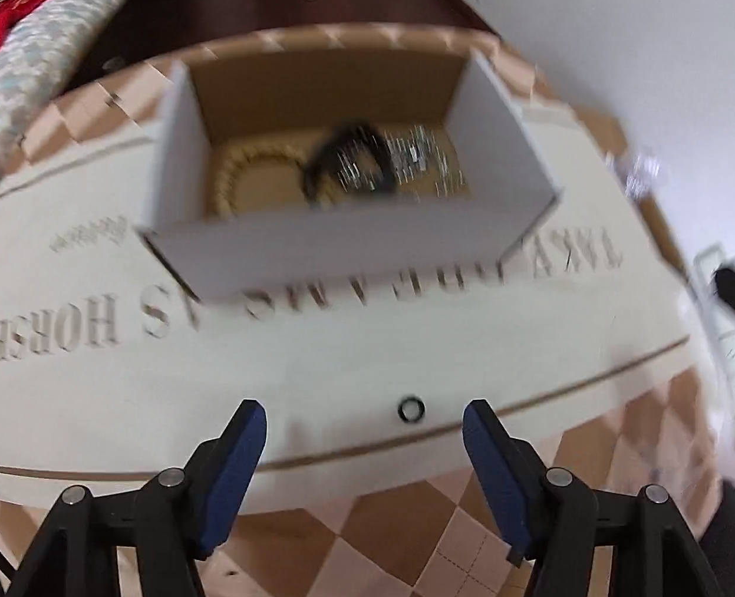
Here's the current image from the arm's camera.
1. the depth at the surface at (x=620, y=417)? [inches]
7.3 in
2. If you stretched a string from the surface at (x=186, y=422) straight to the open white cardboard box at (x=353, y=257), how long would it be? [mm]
116 mm
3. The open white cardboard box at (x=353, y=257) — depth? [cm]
16.8 cm
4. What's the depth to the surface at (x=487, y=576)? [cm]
14.4 cm
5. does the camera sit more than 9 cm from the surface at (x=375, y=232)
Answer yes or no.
yes
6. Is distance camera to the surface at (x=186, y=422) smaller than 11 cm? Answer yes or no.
no
